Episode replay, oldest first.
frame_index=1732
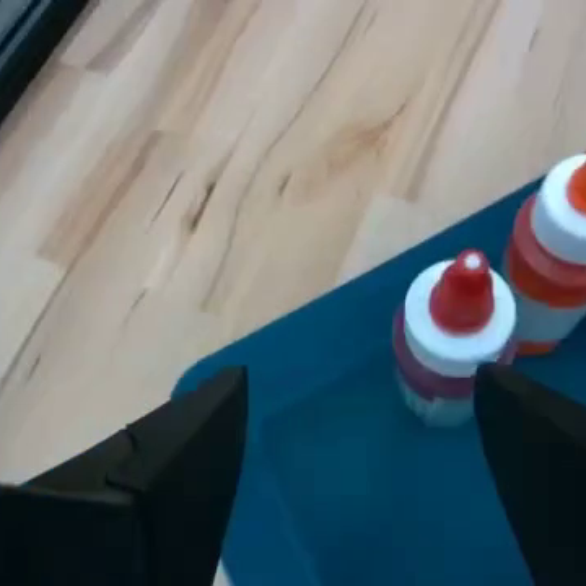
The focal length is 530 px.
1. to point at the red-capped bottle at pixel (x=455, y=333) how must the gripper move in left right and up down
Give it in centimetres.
right 2.2 / up 0.5
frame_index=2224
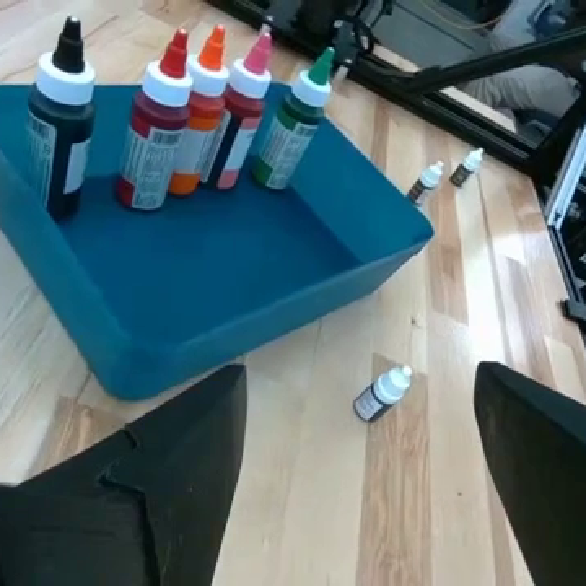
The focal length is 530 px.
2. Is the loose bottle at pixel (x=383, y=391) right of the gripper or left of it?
right
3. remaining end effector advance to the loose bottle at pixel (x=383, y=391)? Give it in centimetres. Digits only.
18.7
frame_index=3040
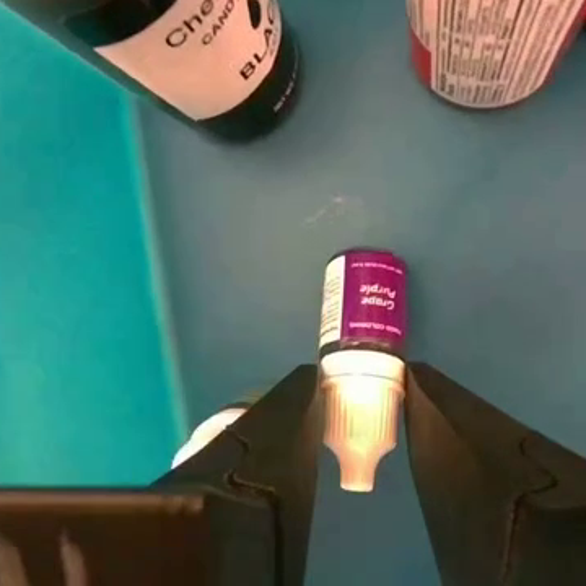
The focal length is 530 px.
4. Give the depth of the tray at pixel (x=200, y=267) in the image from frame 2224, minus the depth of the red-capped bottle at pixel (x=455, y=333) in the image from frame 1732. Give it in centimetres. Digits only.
23.6
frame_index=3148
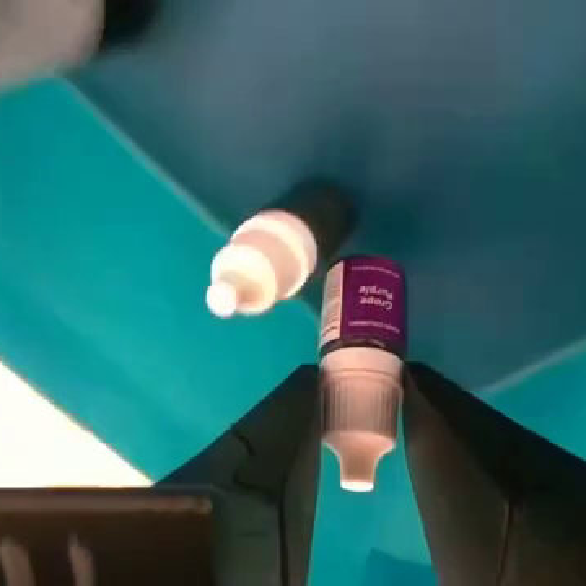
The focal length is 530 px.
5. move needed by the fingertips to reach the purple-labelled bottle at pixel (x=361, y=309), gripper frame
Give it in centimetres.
left 0.1 / up 1.7 / forward 0.1
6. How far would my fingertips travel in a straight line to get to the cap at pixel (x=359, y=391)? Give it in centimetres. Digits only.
1.3
